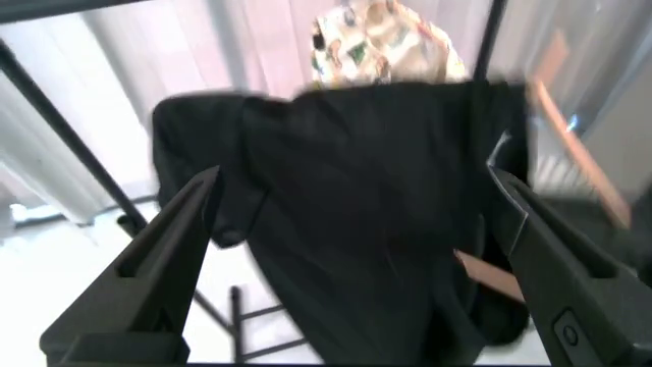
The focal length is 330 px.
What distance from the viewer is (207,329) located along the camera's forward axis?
4.018 ft

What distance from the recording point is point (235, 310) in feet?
4.064

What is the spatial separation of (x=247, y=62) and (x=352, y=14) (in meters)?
0.837

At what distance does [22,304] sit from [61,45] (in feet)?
3.460

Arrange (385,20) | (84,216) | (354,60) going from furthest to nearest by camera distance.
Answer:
(84,216)
(354,60)
(385,20)

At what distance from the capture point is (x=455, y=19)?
1.344 metres

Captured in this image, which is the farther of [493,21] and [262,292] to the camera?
[262,292]

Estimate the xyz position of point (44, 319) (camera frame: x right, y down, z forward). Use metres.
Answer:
(-1.110, 0.526, 1.295)

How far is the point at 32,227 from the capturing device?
5.268 ft

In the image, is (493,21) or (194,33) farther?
(194,33)

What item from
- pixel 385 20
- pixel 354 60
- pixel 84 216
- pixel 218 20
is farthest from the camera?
pixel 84 216

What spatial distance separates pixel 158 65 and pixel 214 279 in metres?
0.866

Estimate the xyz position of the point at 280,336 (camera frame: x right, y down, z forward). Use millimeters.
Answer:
(-158, 539, 1182)

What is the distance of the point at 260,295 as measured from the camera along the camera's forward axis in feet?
4.251

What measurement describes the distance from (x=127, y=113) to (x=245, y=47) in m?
0.554

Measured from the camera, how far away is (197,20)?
44.87 inches

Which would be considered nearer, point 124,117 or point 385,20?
point 385,20

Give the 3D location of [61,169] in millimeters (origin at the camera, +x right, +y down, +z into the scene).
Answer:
(-1145, -73, 1422)

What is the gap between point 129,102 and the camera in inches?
50.98

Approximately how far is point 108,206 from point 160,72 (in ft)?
2.598

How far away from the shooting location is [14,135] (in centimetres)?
124.9

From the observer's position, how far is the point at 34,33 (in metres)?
1.047

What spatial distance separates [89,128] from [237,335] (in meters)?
1.029
